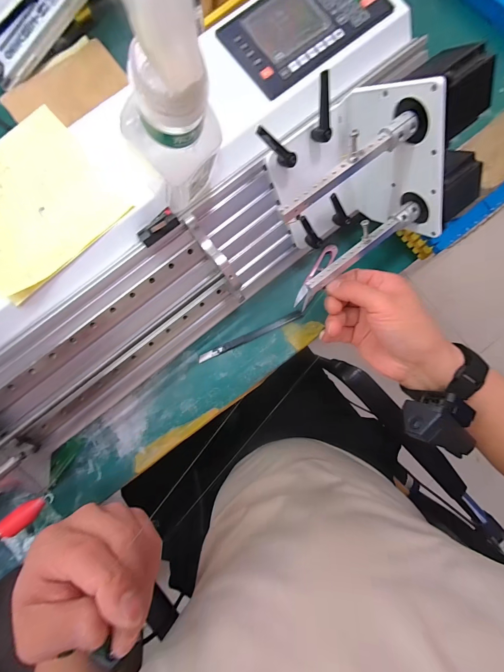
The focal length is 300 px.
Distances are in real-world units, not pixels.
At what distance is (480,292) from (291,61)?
1581mm

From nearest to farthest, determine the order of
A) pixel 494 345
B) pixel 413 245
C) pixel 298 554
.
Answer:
1. pixel 298 554
2. pixel 413 245
3. pixel 494 345

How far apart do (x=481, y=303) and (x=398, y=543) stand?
1.599 m

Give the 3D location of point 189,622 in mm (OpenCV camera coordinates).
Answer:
(-56, 256, 264)

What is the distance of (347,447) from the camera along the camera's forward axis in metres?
0.677

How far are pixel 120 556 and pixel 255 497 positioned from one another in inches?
9.77

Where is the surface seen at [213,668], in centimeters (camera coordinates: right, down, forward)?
(-2.8, 24.3, 21.6)

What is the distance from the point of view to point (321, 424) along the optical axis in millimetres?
699

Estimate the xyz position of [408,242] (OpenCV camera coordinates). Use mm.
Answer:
(226, -135, 427)

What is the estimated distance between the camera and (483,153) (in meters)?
0.335

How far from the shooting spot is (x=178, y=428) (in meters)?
0.403

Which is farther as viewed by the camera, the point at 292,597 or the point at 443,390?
the point at 443,390

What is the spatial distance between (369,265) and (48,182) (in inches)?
15.59

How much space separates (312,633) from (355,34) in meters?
0.541

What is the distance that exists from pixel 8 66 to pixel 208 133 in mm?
515

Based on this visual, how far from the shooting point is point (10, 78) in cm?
47.4

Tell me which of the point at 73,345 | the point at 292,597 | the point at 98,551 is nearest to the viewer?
the point at 98,551

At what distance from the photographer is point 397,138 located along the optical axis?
0.249m

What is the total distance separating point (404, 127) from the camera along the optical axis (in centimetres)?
24.9

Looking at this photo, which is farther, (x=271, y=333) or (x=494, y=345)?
(x=494, y=345)

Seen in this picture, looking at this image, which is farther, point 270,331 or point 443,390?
point 270,331

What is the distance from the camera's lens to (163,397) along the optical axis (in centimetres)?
41.1

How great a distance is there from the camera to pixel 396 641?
0.177 m
